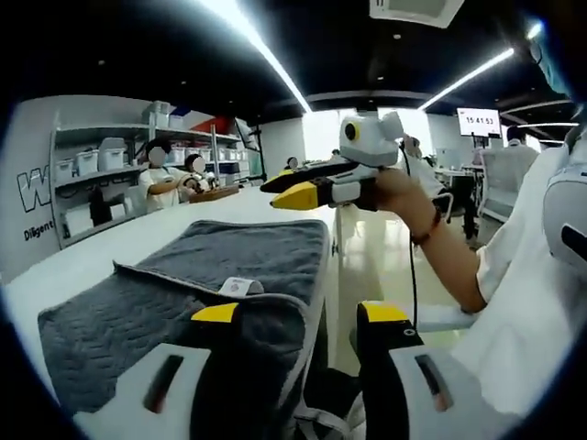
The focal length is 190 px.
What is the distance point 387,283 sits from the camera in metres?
1.480

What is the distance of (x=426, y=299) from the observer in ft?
3.888

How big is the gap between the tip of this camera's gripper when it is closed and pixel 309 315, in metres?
0.035

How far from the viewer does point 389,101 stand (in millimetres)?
4394

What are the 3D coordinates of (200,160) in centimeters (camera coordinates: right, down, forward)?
(-113.5, -68.9, 201.9)

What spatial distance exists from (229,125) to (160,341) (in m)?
5.417

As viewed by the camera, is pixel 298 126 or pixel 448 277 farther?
pixel 298 126

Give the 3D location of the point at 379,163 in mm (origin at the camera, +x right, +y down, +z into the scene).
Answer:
(104, -70, 222)

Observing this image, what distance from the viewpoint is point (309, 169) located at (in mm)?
254

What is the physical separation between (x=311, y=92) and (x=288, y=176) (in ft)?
16.026

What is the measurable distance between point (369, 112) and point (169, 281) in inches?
244.48

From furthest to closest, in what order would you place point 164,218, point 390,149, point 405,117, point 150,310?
point 405,117 → point 164,218 → point 390,149 → point 150,310

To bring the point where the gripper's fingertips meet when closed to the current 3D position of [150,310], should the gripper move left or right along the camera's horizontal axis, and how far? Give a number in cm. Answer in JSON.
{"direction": "left", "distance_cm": 15.0}

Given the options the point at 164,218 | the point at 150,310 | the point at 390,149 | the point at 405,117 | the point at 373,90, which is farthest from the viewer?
the point at 405,117

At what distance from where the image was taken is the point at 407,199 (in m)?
0.247

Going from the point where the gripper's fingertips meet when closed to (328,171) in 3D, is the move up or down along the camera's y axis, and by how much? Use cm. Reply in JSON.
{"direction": "up", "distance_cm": 11.5}

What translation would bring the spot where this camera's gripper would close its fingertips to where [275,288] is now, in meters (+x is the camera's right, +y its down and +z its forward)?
(-0.020, 0.022, 0.070)

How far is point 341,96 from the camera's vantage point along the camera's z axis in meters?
4.181

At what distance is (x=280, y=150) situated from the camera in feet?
18.409

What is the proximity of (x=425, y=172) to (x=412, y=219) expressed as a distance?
1685mm

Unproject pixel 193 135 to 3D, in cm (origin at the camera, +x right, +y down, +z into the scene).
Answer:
(-181.8, -147.5, 282.8)

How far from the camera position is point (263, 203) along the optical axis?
75.1 centimetres

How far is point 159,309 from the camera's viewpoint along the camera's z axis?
14.8 centimetres

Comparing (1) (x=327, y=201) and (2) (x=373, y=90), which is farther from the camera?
(2) (x=373, y=90)

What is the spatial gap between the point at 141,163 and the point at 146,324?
3.145 m

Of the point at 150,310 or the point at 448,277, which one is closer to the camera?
the point at 150,310

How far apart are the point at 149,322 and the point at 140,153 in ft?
10.669
